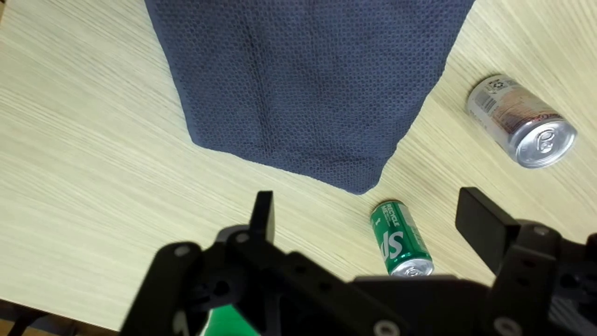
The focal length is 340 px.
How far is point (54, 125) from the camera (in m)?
0.388
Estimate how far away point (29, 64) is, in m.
0.346
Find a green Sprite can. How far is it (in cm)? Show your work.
Position in the image: (402, 238)
Endpoints: (378, 247), (419, 233)
Size in pixels = sqrt((419 - 378)^2 + (247 - 233)^2) = 43 px
True size ≈ 5.5 cm
Distance from the camera = focal length * true size / size in pixels = 340 * 5.5 / 43 = 43.5 cm
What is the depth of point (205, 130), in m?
0.369
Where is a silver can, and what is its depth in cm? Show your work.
Position in the image: (522, 122)
Endpoints: (475, 85), (560, 157)
Size in pixels = sqrt((560 - 475)^2 + (157 - 85)^2) = 111 px
True size ≈ 11.2 cm
Distance from the camera = focal length * true size / size in pixels = 340 * 11.2 / 111 = 34.3 cm
